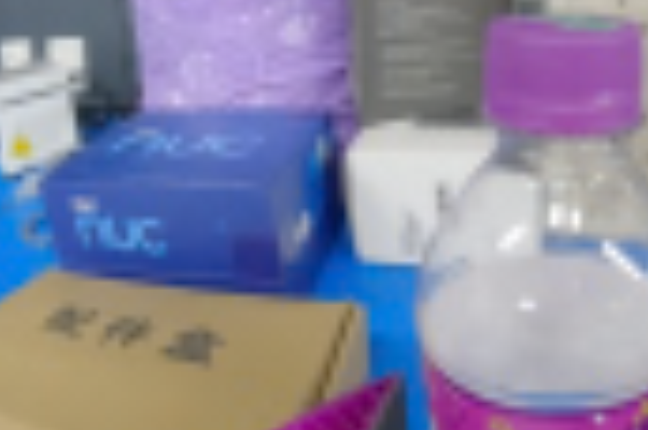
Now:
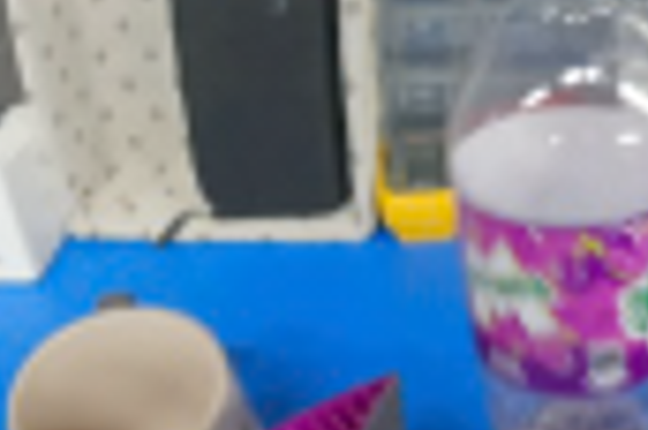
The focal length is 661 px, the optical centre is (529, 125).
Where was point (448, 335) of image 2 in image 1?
out of view
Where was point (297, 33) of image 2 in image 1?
out of view
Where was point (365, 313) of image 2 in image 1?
out of view
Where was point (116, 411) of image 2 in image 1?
out of view
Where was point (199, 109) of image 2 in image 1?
out of view
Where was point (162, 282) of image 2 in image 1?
out of view
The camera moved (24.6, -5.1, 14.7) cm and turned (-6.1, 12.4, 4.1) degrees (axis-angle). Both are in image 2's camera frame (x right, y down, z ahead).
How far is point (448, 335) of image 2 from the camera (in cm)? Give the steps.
Same point in image 1: out of view, so can't triangulate
Depth ≈ 34.9 cm
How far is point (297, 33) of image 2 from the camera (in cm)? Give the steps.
Same point in image 1: out of view, so can't triangulate
Depth ≈ 36.8 cm
